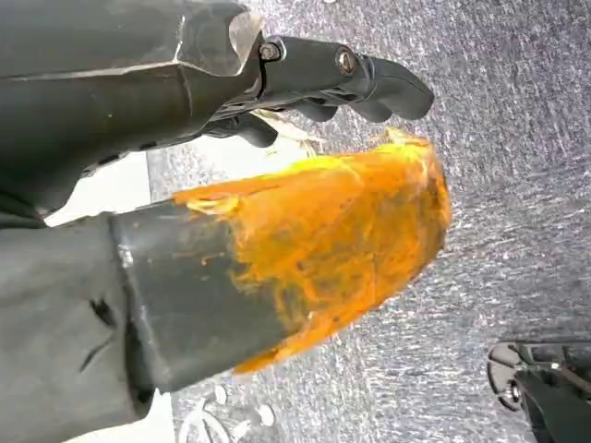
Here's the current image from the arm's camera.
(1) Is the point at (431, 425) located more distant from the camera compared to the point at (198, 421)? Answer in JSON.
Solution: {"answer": false}
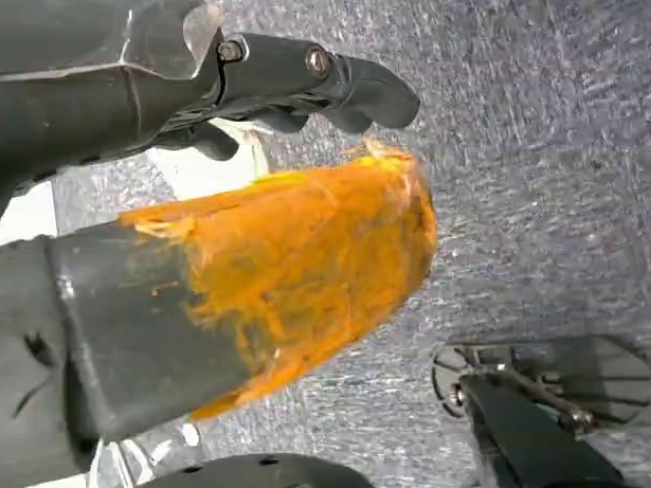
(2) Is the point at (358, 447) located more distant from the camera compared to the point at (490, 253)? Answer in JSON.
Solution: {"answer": true}
